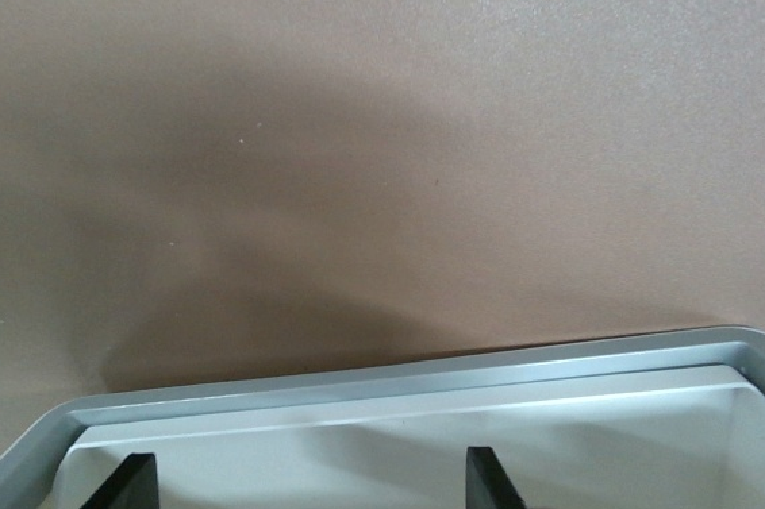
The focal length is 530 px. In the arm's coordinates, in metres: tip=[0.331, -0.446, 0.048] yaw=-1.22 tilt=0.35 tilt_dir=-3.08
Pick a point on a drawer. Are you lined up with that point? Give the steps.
Drawer: pixel (385, 386)
Spot straight below the gripper: (332, 382)
Gap right in the picture ≈ 0.021 m
Gap up in the picture ≈ 0.000 m
Picture right, in the arm's axes = (cos(yaw), sin(yaw)) = (cos(-1.22), sin(-1.22)) = (0.344, -0.939)
Picture up, in the arm's axes = (-sin(yaw), cos(yaw)) = (0.939, 0.344)
Move = gap right · picture right + gap up · picture up = 0.021 · (0.344, -0.939) + 0.000 · (0.939, 0.344) = (0.007, -0.020) m
Target = tip + move = (0.331, -0.446) + (0.007, -0.020) = (0.338, -0.466) m
Distance to move = √(0.007² + (-0.020)²) = 0.021 m
Lined up (within 0.02 m)? 0.021 ≥ 0.02, so no
